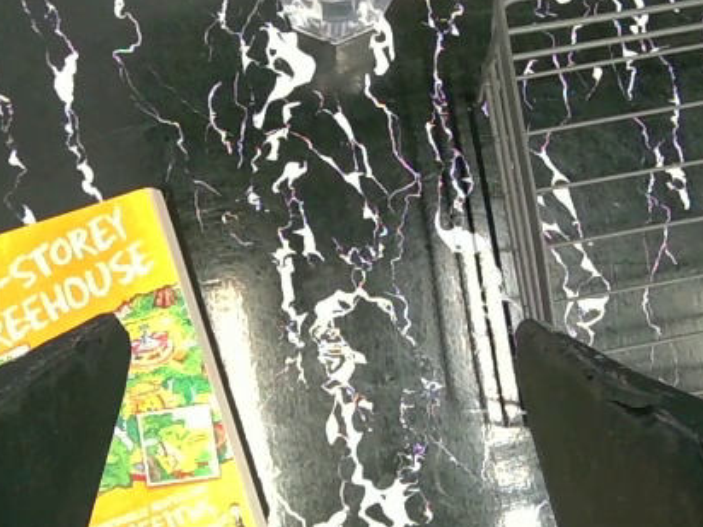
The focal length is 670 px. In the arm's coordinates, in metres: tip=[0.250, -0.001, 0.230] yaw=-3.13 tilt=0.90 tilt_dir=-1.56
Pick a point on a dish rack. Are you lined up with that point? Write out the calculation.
Dish rack: at (681, 70)
Spot straight below the gripper: (325, 292)
Gap right in the picture ~ 0.200 m
Gap up in the picture ~ 0.129 m
Picture right, in the arm's axes = (cos(yaw), sin(yaw)) = (cos(-3.13), sin(-3.13)) = (-1.000, -0.012)
Picture up, in the arm's axes = (-sin(yaw), cos(yaw)) = (0.012, -1.000)
Move = gap right * picture right + gap up * picture up = 0.200 * (-1.000, -0.012) + 0.129 * (0.012, -1.000) = (-0.198, -0.131) m
Target = tip + move = (0.250, -0.001) + (-0.198, -0.131) = (0.052, -0.132) m
Length of the move = sqrt((-0.198)**2 + (-0.131)**2) = 0.237 m
Lined up (within 0.02 m)? 0.237 >= 0.02, so no
